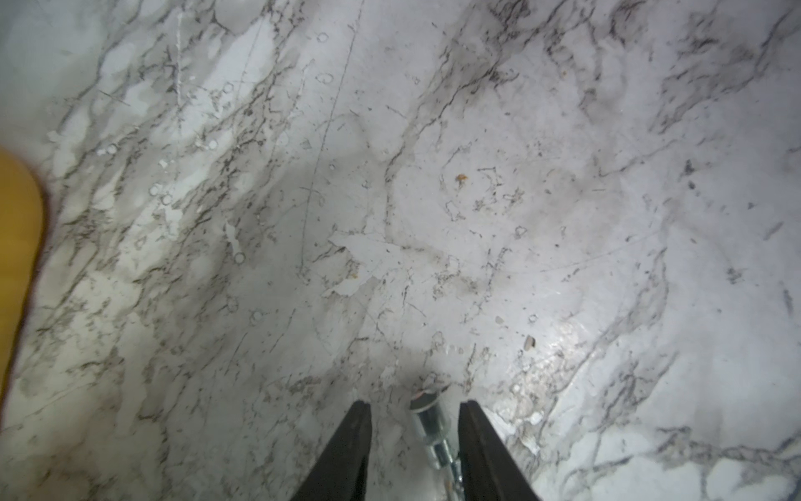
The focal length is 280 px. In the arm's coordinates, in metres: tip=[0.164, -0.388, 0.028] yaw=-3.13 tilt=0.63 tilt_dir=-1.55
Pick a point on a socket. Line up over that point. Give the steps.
Socket: at (431, 423)
Where the gripper would land: (409, 396)
Error right in the image ≈ 0.008 m
Error up in the image ≈ -0.007 m
Image right, in the arm's axes = (cos(yaw), sin(yaw)) = (cos(-3.13), sin(-3.13)) = (-1.000, -0.012)
Image up, in the arm's axes = (-sin(yaw), cos(yaw)) = (0.012, -1.000)
Move = error right × image right + error up × image up = 0.008 × (-1.000, -0.012) + (-0.007) × (0.012, -1.000) = (-0.008, 0.007) m
Goal = tip + move = (0.164, -0.388) + (-0.008, 0.007) = (0.156, -0.381) m
Distance to move = √((-0.008)² + 0.007²) = 0.011 m
Lined up before the move (within 0.02 m)? 0.011 < 0.02, so yes
